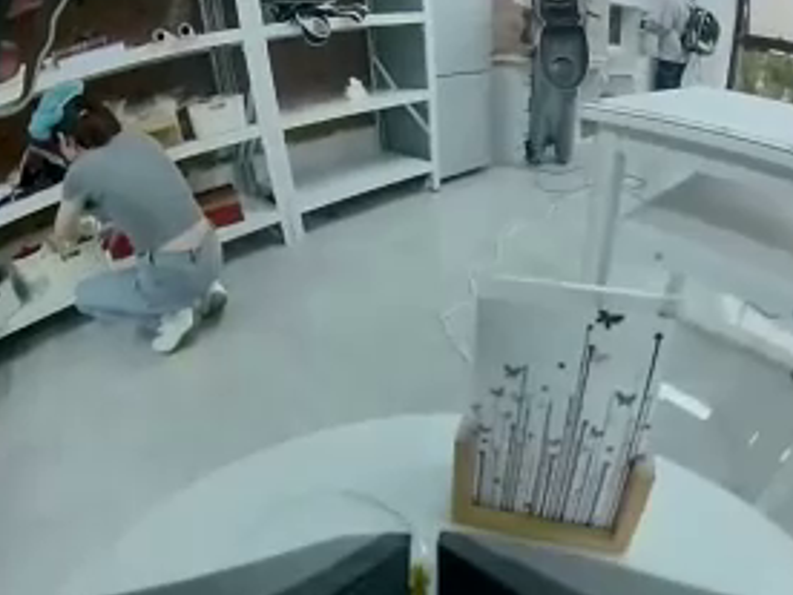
Grasp planning: width of the printed card at (561, 409) (cm)? Answer in a sentence.
I'd say 8.9 centimeters.
